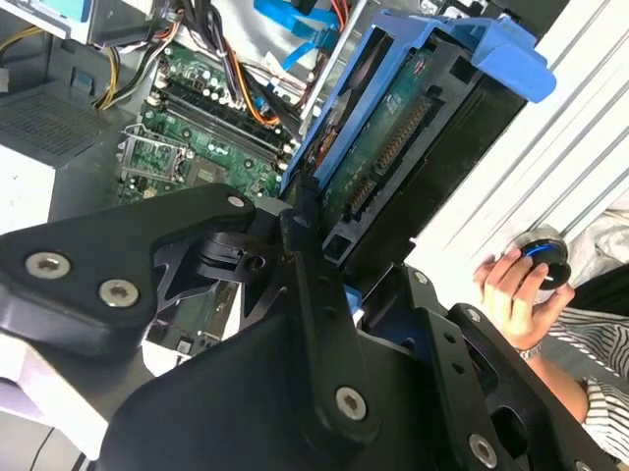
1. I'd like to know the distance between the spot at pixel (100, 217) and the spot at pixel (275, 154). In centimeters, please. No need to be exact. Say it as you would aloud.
thirty-five centimetres
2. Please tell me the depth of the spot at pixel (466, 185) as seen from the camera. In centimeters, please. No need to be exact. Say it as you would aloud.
forty-seven centimetres
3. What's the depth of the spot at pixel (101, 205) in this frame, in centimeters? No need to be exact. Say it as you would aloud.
forty-five centimetres
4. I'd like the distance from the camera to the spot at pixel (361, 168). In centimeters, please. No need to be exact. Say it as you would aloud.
thirteen centimetres
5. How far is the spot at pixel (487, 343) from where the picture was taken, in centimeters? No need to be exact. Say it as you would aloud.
eleven centimetres
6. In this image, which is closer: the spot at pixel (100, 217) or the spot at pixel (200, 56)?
the spot at pixel (100, 217)
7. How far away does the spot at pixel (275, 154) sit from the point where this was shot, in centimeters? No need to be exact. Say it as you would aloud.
forty-three centimetres
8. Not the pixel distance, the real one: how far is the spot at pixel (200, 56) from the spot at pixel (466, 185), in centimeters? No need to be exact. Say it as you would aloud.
thirty-three centimetres
